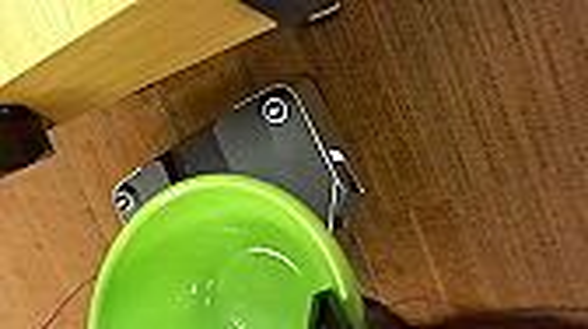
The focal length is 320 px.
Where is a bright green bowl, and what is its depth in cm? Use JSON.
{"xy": [222, 257], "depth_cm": 17.8}
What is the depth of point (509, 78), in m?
0.776
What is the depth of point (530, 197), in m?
0.820
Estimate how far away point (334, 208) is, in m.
0.675
